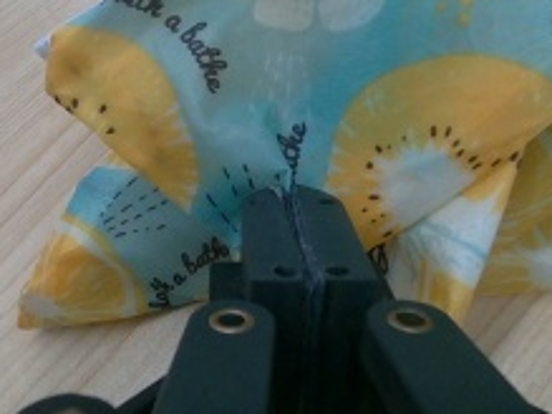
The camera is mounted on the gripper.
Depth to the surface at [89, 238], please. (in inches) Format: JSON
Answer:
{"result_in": 5.5}
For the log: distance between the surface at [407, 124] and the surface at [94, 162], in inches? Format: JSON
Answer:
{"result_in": 4.1}
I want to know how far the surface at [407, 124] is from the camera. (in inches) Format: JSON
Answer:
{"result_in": 5.1}
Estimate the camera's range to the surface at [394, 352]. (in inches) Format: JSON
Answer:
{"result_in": 2.7}
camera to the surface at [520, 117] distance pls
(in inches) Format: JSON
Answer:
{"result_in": 4.8}
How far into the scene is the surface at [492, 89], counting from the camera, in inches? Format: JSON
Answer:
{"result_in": 4.8}
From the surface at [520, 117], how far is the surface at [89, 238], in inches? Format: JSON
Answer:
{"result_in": 4.2}
